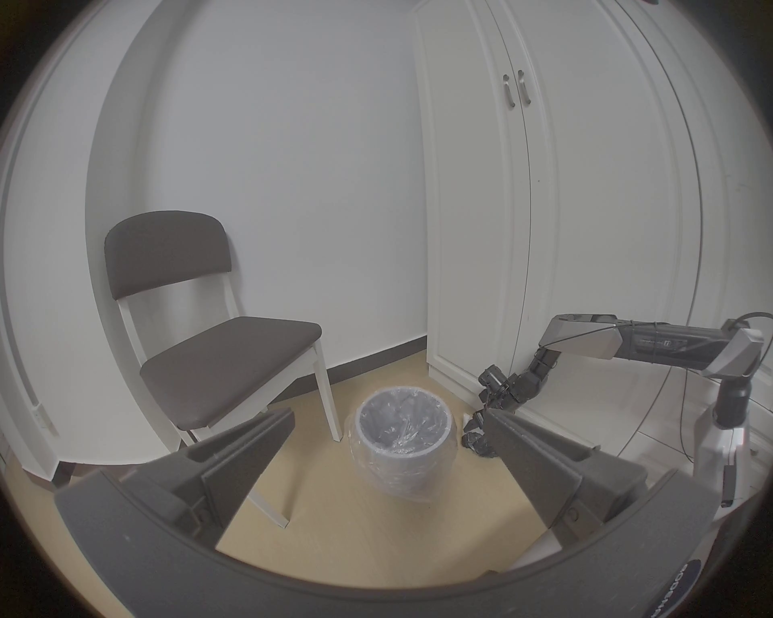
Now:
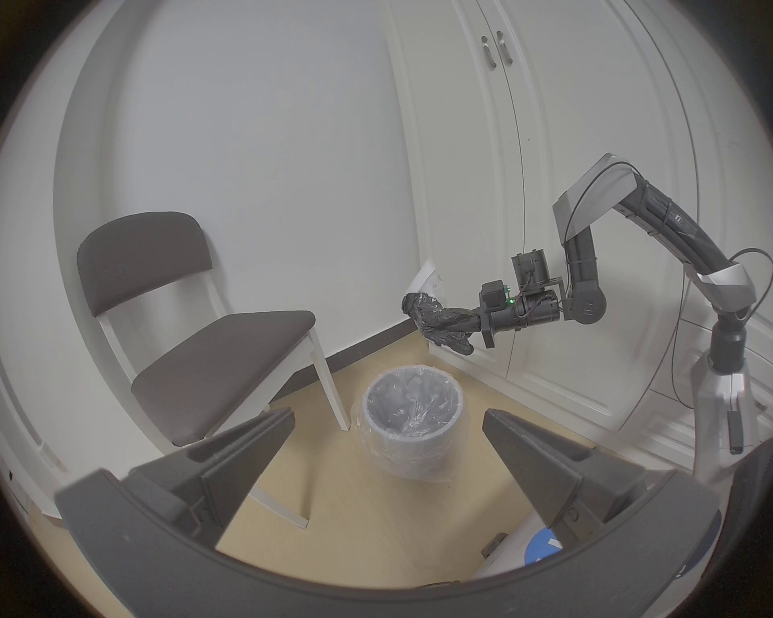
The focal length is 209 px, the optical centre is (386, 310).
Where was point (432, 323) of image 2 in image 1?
moved
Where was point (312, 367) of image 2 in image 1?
[313, 376]
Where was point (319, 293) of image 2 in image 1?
[328, 306]
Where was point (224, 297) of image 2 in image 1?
[239, 299]
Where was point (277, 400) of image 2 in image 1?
[276, 403]
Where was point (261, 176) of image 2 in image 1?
[287, 191]
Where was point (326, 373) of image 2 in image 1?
[325, 383]
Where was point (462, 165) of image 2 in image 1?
[475, 201]
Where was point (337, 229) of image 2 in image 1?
[353, 248]
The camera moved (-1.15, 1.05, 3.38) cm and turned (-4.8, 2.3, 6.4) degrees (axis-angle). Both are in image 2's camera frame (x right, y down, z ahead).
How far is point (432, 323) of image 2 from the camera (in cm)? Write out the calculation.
Same point in image 1: it moved, so can't triangulate
Estimated depth ≈ 39.7 cm
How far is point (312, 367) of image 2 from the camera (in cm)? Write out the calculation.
Same point in image 1: (313, 376)
Lens distortion: small
Corrected for the turn = (313, 376) rotated by (4.8, -2.3, -6.4) degrees = (312, 366)
Shift in y = 366 - 367 = -1 px, too small to triangulate
Estimated depth ≈ 87.8 cm
